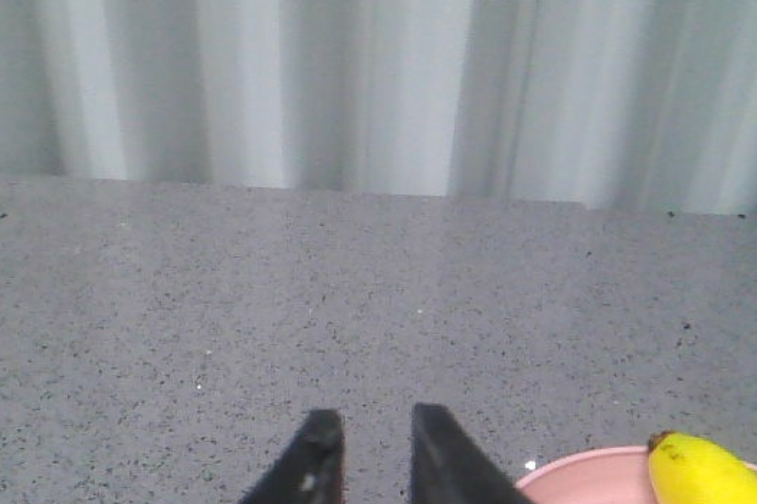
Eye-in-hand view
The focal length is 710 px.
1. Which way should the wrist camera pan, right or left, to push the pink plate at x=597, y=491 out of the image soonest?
left
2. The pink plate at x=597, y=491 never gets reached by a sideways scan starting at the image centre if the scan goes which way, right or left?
left
